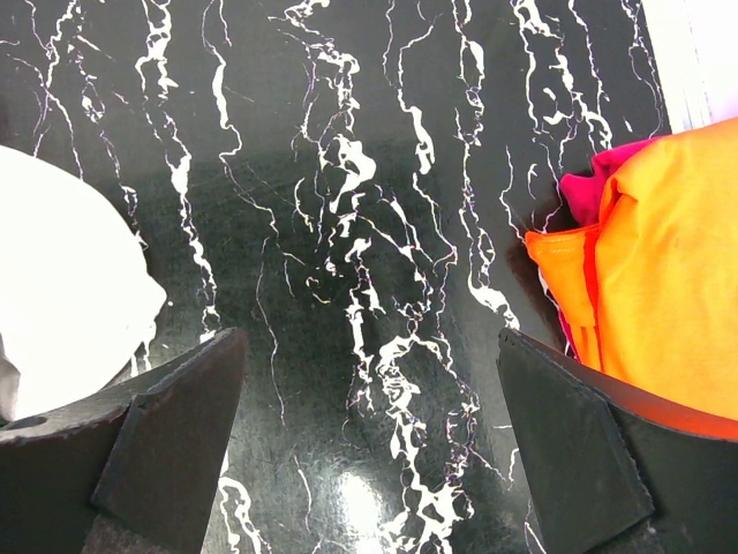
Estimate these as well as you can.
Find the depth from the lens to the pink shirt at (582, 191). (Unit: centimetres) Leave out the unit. 33
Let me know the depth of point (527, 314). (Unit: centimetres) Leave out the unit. 34
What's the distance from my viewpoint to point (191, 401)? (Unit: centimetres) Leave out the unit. 11
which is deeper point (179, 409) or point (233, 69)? point (233, 69)
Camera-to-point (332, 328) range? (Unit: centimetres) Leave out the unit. 32
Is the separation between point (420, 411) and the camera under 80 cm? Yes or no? yes
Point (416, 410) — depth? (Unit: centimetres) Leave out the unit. 32
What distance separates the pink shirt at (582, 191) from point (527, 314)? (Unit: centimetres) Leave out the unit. 10
